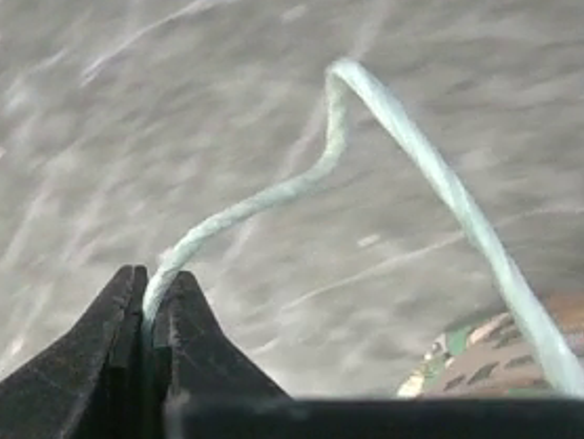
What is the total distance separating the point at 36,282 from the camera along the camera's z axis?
42.8cm

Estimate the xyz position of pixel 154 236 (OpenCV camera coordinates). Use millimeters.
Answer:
(-69, 8, 408)

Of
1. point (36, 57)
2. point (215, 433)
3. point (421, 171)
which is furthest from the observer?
point (36, 57)

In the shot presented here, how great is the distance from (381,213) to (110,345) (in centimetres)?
28.1

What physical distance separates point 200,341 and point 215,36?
0.973 feet

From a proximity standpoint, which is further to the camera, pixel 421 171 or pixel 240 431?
pixel 421 171

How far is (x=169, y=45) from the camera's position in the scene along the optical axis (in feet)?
1.288

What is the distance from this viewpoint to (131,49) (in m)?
0.398

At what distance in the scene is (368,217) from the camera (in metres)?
0.380

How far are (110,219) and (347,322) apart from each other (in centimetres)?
12.8

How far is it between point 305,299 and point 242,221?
4.7 centimetres

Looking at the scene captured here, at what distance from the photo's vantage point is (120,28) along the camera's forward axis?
1.305 ft

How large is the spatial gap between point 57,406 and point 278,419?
0.166 ft

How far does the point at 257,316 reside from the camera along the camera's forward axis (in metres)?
0.399

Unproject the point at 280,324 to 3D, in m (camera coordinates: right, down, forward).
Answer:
(-0.006, 0.050, 0.397)

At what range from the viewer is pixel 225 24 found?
38.4cm

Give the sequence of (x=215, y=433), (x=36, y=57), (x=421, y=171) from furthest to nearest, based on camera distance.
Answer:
1. (x=36, y=57)
2. (x=421, y=171)
3. (x=215, y=433)

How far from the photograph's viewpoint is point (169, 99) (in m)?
0.396

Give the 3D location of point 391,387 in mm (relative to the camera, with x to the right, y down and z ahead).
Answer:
(44, 76, 388)

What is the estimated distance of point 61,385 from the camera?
0.091m
